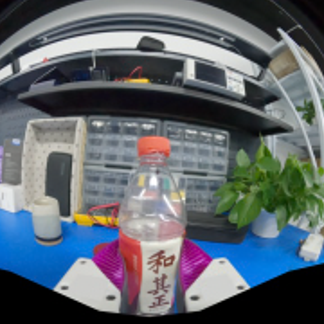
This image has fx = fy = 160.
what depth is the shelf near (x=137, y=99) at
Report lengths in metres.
approximately 0.530 m
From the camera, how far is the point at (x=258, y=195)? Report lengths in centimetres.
approximately 35.4 cm
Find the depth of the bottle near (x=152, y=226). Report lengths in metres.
approximately 0.094 m
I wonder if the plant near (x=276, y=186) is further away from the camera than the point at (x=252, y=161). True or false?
false
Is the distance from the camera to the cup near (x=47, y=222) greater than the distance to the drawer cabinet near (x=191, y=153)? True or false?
false
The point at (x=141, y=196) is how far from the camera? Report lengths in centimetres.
approximately 10.2 cm
